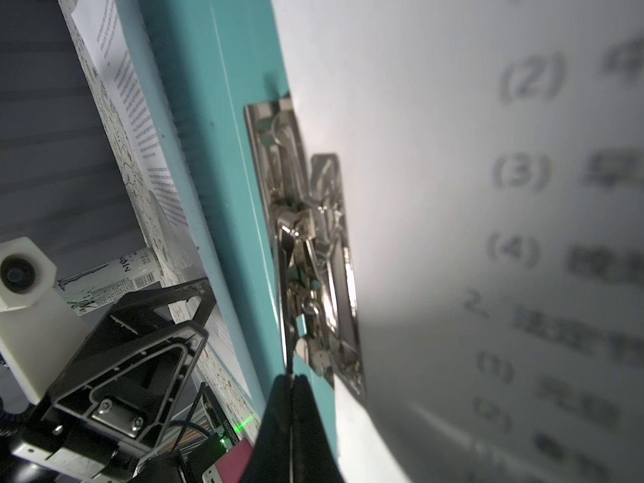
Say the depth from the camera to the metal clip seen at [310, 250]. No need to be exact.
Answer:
It's roughly 8 centimeters from the lens.
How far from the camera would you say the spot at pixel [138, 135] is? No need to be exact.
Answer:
Somewhere near 22 centimeters.
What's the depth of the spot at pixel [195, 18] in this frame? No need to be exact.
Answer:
I'd estimate 8 centimeters.
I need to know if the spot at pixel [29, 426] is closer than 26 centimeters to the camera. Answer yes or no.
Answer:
yes
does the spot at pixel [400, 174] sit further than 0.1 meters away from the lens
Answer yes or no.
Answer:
no
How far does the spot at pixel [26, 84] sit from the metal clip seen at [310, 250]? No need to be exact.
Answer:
Approximately 54 centimeters.
